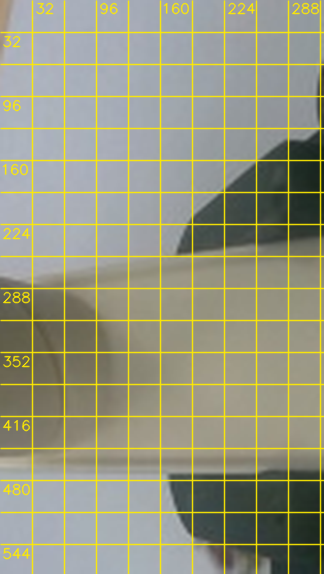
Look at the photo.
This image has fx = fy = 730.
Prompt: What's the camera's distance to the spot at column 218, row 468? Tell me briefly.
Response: Approximately 86 millimeters.

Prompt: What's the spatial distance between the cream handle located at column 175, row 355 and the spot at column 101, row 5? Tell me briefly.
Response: Close to 255 millimeters.

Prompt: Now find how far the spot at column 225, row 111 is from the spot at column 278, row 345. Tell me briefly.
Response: Around 199 millimeters, point to point.

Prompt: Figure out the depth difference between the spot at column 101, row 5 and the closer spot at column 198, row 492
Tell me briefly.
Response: The gap is 220 millimeters.

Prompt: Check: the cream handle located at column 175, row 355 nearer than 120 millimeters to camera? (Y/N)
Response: Y

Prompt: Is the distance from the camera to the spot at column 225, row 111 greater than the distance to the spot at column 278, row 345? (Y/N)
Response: Y

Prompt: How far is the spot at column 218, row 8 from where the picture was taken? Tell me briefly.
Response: 273 millimeters from the camera.

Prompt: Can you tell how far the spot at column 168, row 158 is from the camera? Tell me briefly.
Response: 293 millimeters, roughly.

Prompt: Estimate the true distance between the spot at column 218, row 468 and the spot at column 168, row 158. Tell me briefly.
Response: I'd say 218 millimeters.

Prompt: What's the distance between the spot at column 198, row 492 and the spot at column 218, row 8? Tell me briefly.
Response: Around 215 millimeters.

